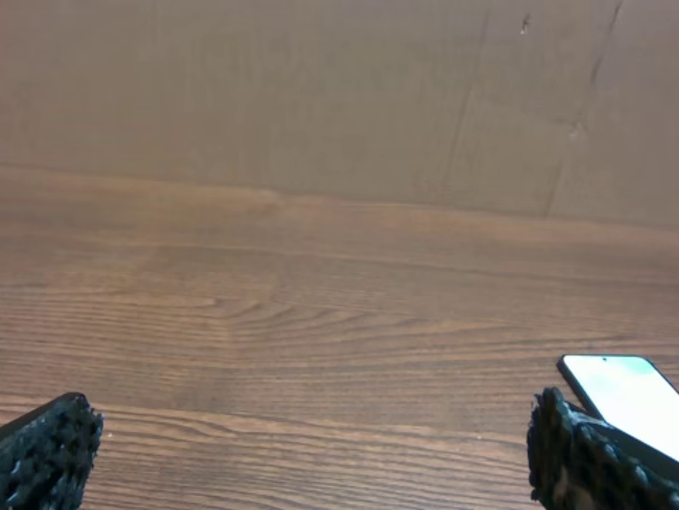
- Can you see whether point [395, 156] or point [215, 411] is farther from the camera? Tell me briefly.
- That would be point [395, 156].
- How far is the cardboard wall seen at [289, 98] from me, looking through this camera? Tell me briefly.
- The camera is 56.7 cm from the cardboard wall seen at [289, 98].
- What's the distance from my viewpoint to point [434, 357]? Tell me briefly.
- The camera is 36.7 cm from point [434, 357].
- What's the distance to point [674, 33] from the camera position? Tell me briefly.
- It's 54.2 cm away.
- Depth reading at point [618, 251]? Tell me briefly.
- Close to 57.0 cm.
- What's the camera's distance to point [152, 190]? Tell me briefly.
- Estimated at 58.0 cm.
